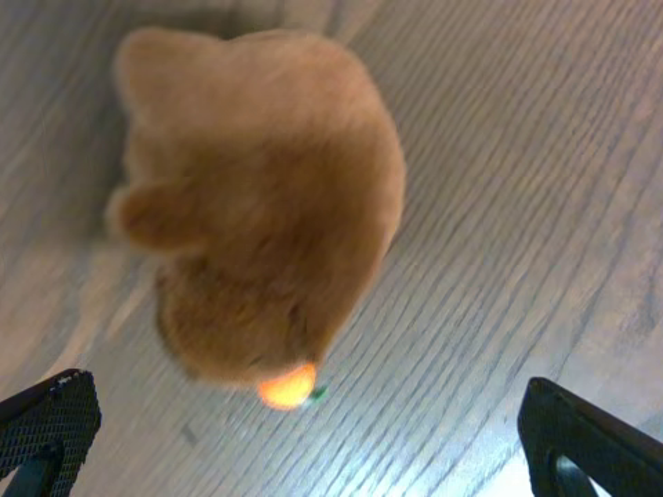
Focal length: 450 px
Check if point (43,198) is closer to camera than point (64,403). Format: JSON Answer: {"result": false}
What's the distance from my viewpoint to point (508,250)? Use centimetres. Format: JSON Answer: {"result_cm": 19.9}
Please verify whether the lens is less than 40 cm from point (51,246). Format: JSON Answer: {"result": true}
